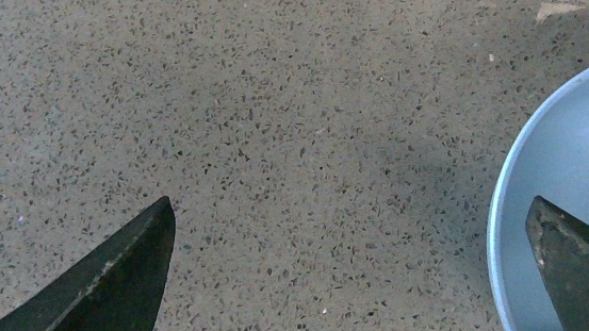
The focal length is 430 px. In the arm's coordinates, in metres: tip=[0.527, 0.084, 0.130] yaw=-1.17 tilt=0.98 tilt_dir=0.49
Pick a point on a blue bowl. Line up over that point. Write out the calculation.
Blue bowl: at (576, 155)
Spot straight below the gripper: (348, 261)
Gap right in the picture ≈ 0.089 m
Gap up in the picture ≈ 0.036 m
Picture right, in the arm's axes = (cos(yaw), sin(yaw)) = (cos(-1.17), sin(-1.17)) = (0.390, -0.921)
Picture up, in the arm's axes = (-sin(yaw), cos(yaw)) = (0.921, 0.390)
Move = gap right * picture right + gap up * picture up = 0.089 * (0.390, -0.921) + 0.036 * (0.921, 0.390) = (0.068, -0.068) m
New position = tip + move = (0.527, 0.084) + (0.068, -0.068) = (0.595, 0.016) m
Distance to move = sqrt(0.068^2 + (-0.068)^2) = 0.096 m
Lined up already (within 0.02 m)? 0.096 >= 0.02, so no
